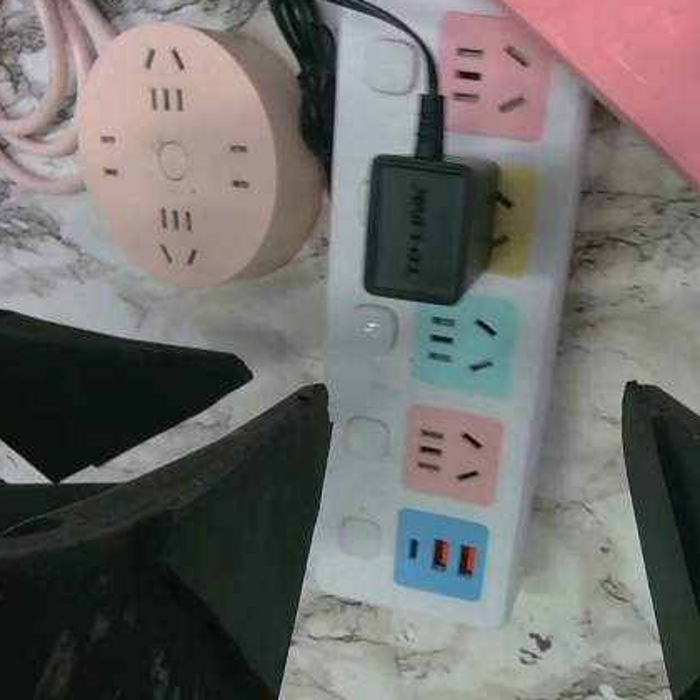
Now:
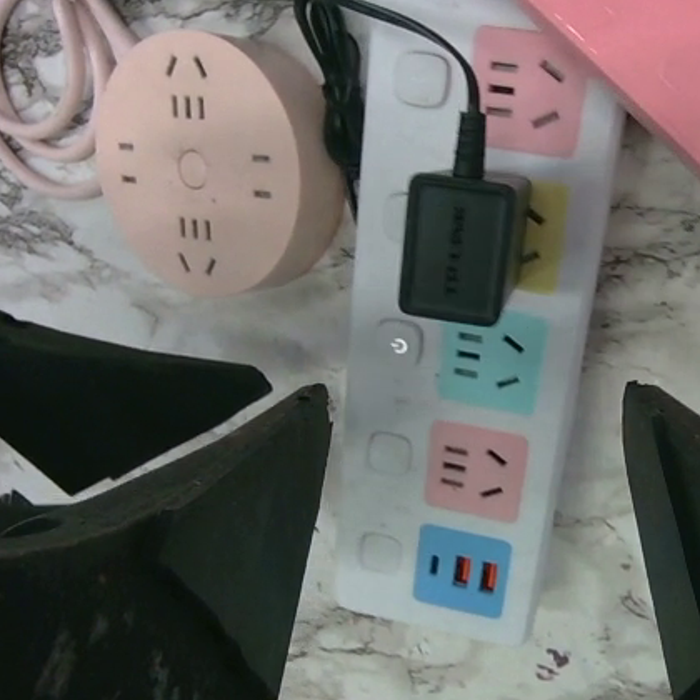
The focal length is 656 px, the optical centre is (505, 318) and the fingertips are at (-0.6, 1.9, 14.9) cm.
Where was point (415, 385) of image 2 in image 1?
[390, 370]
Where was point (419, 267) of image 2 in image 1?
[381, 247]
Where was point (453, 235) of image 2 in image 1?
[414, 216]
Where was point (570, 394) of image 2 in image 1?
[544, 377]
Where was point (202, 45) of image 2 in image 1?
[179, 38]
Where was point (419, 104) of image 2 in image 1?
[387, 90]
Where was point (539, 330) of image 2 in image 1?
[511, 314]
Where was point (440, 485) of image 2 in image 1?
[417, 469]
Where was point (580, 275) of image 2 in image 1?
[551, 259]
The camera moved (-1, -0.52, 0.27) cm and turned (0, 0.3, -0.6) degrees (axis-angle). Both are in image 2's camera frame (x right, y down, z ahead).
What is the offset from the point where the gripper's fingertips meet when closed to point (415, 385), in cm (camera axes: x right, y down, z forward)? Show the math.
Same point in image 1: (390, 370)
Lens distortion: small
With the camera's turn undone = (390, 370) rotated by (0, -0.3, 0.6) degrees = (386, 369)
Parallax in x = 386 − 415 = -29 px
Pixels from centre = 386 − 505 = -119 px
Depth = (focal length × move right − pixels from centre × move ahead) ÷ parallax = (656 × (-1) − (-119) × 0.27) ÷ (-29) = (-656 − (-32.13)) ÷ (-29) = -623.87 ÷ (-29) = 21.5 cm
Right of the camera = (x − centre x) × depth ÷ focal length = (415 − 505) × 21.5 ÷ 656 = -2.9 cm
Down from the camera = (y − centre y) × depth ÷ focal length = (385 − 318) × 21.5 ÷ 656 = 2.2 cm
From the fingertips = (right, down, depth) − fingertips = (-2.9, 2.2, 21.5) − (-0.6, 1.9, 14.9) = (-2.3, 0.3, 6.6) cm
Between the fingers? no
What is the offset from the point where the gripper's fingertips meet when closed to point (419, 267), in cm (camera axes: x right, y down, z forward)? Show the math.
Same point in image 1: (381, 247)
Lens distortion: small
With the camera's turn undone = (381, 247) rotated by (0, -0.3, 0.6) degrees = (378, 246)
Parallax in x = 378 − 419 = -41 px
Pixels from centre = 378 − 505 = -127 px
Depth = (focal length × move right − pixels from centre × move ahead) ÷ parallax = (656 × (-1) − (-127) × 0.27) ÷ (-41) = (-656 − (-34.29)) ÷ (-41) = -621.71 ÷ (-41) = 15.2 cm
Right of the camera = (x − centre x) × depth ÷ focal length = (419 − 505) × 15.2 ÷ 656 = -2.0 cm
Down from the camera = (y − centre y) × depth ÷ focal length = (267 − 318) × 15.2 ÷ 656 = -1.2 cm
From the fingertips = (right, down, depth) − fingertips = (-2.0, -1.2, 15.2) − (-0.6, 1.9, 14.9) = (-1.4, -3.1, 0.3) cm
Between the fingers? no
